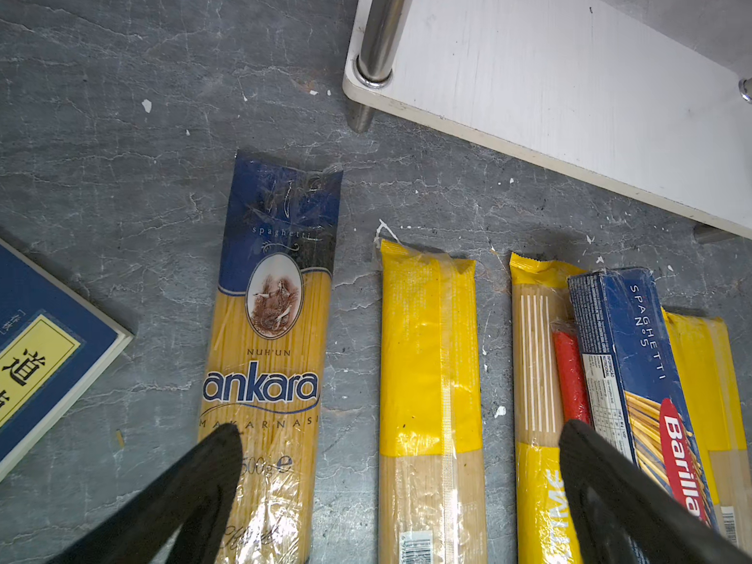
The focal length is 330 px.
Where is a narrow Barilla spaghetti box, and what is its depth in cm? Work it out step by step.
Position in the image: (640, 413)
Opposite edges: (592, 415), (682, 391)
Size in the image = sqrt((682 - 592)**2 + (415 - 391)**2) = 93 px
Actual size ~ 7.0 cm
Depth = focal length * actual size / size in the image = 330 * 7.0 / 93 = 24.8 cm
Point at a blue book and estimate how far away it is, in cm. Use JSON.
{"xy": [26, 342], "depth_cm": 19.5}
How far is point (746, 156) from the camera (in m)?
0.379
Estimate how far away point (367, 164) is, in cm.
30.2
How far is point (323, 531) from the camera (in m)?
0.236
